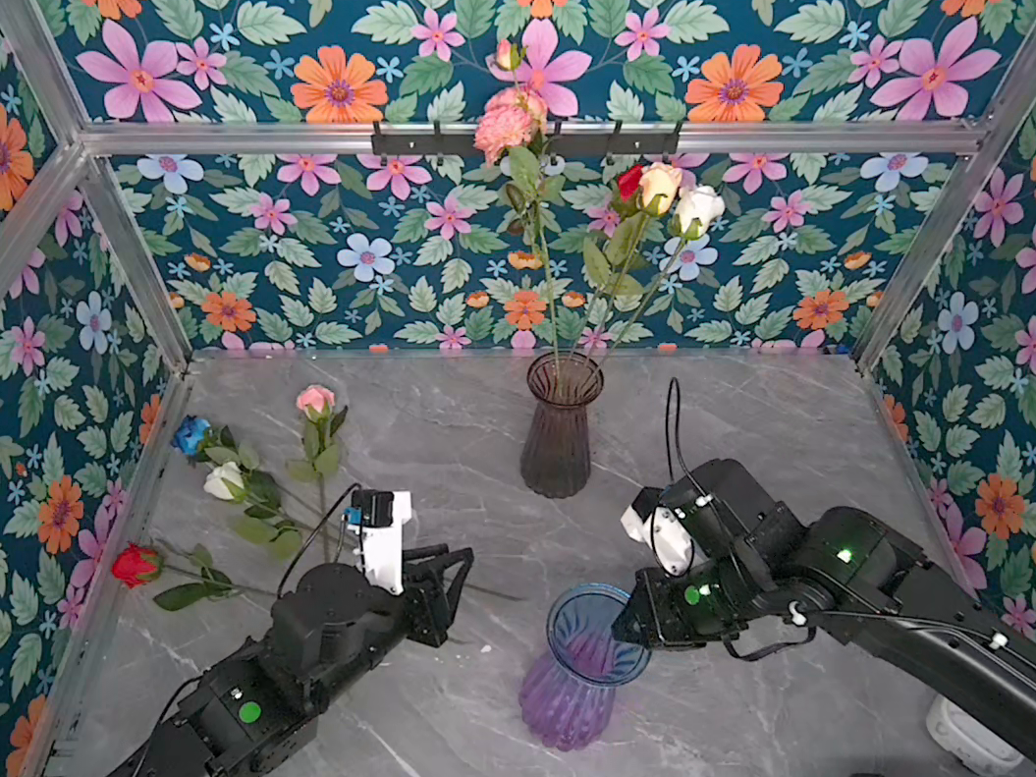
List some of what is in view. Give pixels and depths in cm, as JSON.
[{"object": "small pink rose stem", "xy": [320, 461], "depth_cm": 106.6}, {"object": "blue rose stem", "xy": [193, 437], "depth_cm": 105.8}]
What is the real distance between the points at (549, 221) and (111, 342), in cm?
67.6
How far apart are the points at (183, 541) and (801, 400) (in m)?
0.968
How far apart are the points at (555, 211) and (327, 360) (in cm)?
46.3
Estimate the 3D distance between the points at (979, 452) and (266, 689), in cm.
98.1
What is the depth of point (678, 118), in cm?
94.7
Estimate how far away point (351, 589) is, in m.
0.547
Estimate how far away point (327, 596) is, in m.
0.539
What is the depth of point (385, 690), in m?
0.872
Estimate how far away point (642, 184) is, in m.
0.824
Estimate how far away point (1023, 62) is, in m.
0.870
